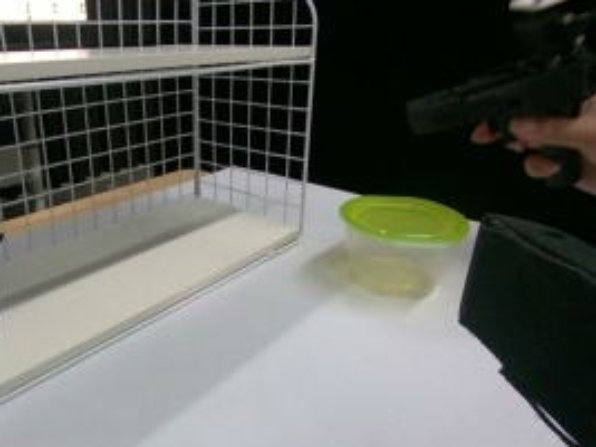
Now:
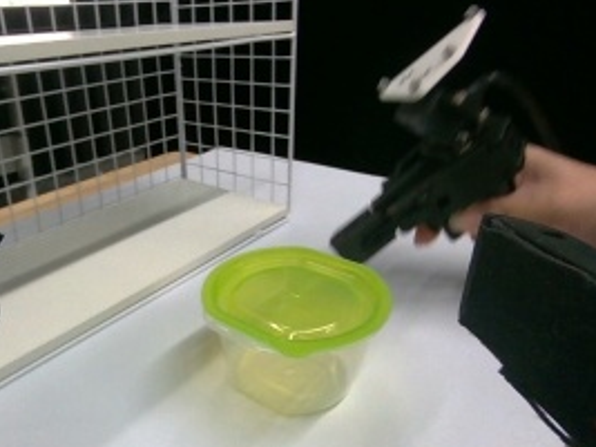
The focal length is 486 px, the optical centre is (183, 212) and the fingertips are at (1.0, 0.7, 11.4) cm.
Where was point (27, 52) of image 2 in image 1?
[54, 69]
